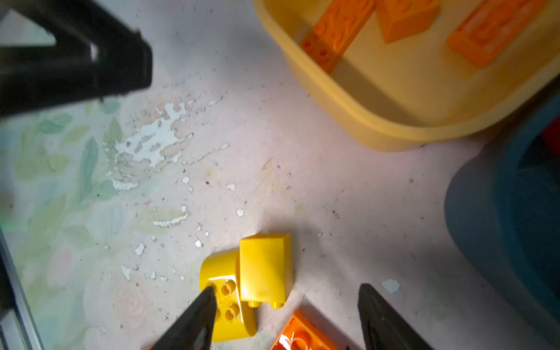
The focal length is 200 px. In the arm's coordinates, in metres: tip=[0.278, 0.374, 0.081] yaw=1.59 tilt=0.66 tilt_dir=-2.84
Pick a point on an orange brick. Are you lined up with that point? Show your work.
Orange brick: at (302, 336)
Going straight down, the gripper lands at: (299, 262)
Error right in the picture ≈ 0.002 m
Error up in the picture ≈ -0.046 m
Picture right, in the arm's axes = (cos(yaw), sin(yaw)) = (cos(1.59), sin(1.59)) = (-0.019, 1.000)
Picture up, in the arm's axes = (-sin(yaw), cos(yaw)) = (-1.000, -0.019)
Move = error right * picture right + error up * picture up = 0.002 * (-0.019, 1.000) + (-0.046) * (-1.000, -0.019) = (0.046, 0.003) m
Goal = tip + move = (0.278, 0.374) + (0.046, 0.003) = (0.324, 0.377) m
Length of the move = sqrt(0.046^2 + 0.003^2) = 0.046 m
Lined up (within 0.02 m)? 0.046 >= 0.02, so no
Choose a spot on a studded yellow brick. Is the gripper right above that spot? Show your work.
Studded yellow brick: at (224, 288)
Going straight down, the gripper lands at: (299, 262)
Error right in the picture ≈ -0.055 m
Error up in the picture ≈ -0.015 m
Picture right, in the arm's axes = (cos(yaw), sin(yaw)) = (cos(1.59), sin(1.59)) = (-0.019, 1.000)
Picture up, in the arm's axes = (-sin(yaw), cos(yaw)) = (-1.000, -0.019)
Move = error right * picture right + error up * picture up = -0.055 * (-0.019, 1.000) + (-0.015) * (-1.000, -0.019) = (0.016, -0.055) m
Goal = tip + move = (0.278, 0.374) + (0.016, -0.055) = (0.294, 0.319) m
Length of the move = sqrt(0.016^2 + (-0.055)^2) = 0.057 m
Lined up (within 0.02 m)? 0.057 >= 0.02, so no
